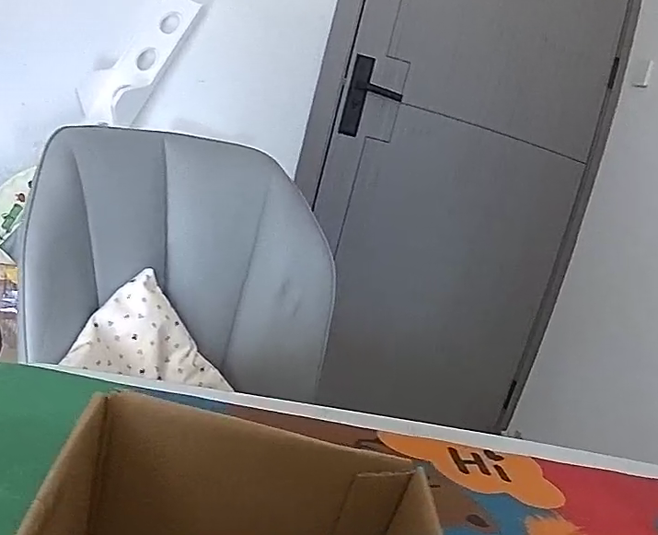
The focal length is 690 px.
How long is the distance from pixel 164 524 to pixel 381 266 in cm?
168.4

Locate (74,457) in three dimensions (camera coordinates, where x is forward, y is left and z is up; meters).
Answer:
(0.237, 0.096, -0.069)

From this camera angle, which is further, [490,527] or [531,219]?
[531,219]

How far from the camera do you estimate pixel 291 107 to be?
1820 mm

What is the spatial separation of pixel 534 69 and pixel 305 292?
1.25 m

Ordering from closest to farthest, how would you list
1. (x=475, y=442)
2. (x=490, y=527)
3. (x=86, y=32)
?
(x=490, y=527) < (x=475, y=442) < (x=86, y=32)

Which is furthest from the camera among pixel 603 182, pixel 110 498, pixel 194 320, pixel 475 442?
pixel 603 182

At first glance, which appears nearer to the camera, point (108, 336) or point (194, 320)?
point (108, 336)

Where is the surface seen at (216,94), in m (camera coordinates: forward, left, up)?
(1.789, 0.291, 0.471)

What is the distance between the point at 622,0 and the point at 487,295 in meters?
1.01

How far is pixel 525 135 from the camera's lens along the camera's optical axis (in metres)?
1.90

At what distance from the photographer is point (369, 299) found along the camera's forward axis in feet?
6.50

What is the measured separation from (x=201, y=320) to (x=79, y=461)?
2.267 feet

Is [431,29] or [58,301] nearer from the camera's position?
[58,301]

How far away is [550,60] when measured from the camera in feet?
6.06

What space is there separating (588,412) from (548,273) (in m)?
0.48

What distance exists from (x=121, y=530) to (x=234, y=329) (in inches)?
26.11

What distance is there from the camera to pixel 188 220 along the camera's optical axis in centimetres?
92.0

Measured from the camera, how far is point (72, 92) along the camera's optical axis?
174.4 cm

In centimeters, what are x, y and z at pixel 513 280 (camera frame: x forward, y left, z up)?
(201.2, -55.1, -2.7)

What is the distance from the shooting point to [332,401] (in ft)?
6.73

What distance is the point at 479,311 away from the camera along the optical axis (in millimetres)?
2028

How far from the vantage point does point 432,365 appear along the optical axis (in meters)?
2.06
